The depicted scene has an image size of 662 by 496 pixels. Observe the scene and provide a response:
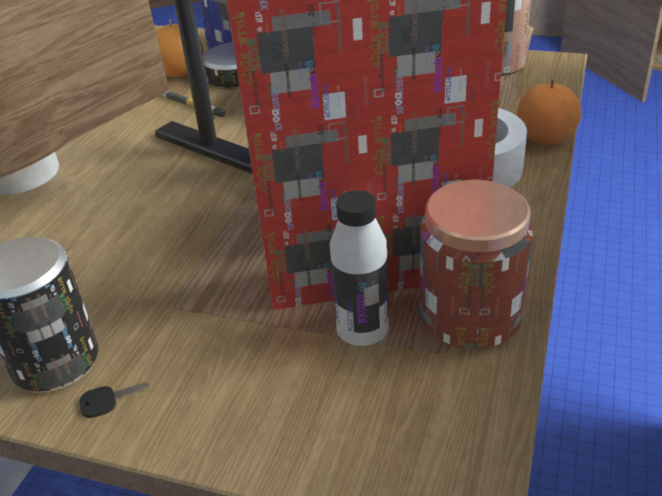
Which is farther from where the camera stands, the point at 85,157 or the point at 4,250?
the point at 85,157

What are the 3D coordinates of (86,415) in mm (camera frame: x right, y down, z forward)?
(-192, 131, 603)

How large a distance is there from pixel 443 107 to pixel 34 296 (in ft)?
1.110

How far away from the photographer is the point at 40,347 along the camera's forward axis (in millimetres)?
595

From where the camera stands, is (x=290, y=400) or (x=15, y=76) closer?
(x=290, y=400)

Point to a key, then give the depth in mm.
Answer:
(105, 399), 613 mm

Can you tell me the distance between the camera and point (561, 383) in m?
1.548

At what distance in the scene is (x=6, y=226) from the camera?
2.693ft

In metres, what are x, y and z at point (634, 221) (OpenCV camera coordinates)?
(0.770, -0.066, 1.953)

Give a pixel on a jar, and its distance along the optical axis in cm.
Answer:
[474, 263], 57.4 cm

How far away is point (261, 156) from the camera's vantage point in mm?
591

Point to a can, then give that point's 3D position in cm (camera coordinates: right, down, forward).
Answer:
(42, 317), at (-21.8, 5.2, 58.2)

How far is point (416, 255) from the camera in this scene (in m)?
0.677

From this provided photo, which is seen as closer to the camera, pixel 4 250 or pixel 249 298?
pixel 4 250

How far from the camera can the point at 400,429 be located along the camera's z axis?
22.69 inches

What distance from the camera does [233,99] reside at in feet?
3.355

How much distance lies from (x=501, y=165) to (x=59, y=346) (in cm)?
46.1

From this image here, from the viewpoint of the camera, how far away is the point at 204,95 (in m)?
0.867

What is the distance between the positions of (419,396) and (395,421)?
0.102 feet

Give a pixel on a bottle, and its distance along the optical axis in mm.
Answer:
[359,270], 596 mm

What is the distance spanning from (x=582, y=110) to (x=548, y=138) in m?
1.689
